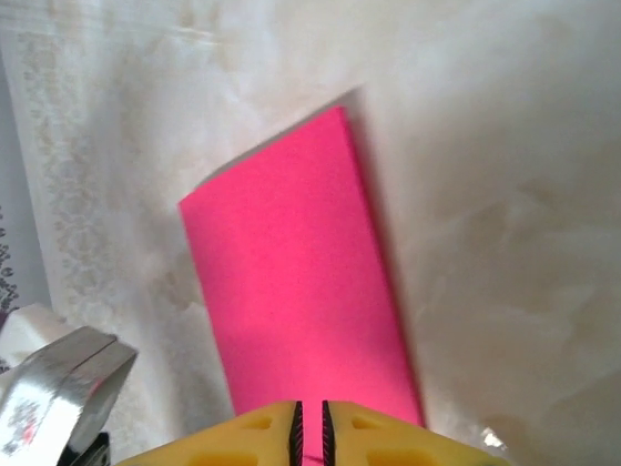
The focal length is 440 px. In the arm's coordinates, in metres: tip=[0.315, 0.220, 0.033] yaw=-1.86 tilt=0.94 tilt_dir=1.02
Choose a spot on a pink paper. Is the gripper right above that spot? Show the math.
Pink paper: pixel (284, 245)
Going straight down, the gripper lands at: (389, 386)
Error right in the picture ≈ -0.043 m
Error up in the picture ≈ 0.028 m
Picture right, in the arm's axes = (cos(yaw), sin(yaw)) = (cos(-1.86), sin(-1.86)) = (-0.285, -0.958)
Picture up, in the arm's axes = (-sin(yaw), cos(yaw)) = (0.958, -0.285)
Move = error right · picture right + error up · picture up = -0.043 · (-0.285, -0.958) + 0.028 · (0.958, -0.285) = (0.039, 0.033) m
Target = tip + move = (0.315, 0.220) + (0.039, 0.033) = (0.354, 0.253) m
Length of the move = √(0.039² + 0.033²) = 0.051 m
Lined up (within 0.02 m)? 0.051 ≥ 0.02, so no
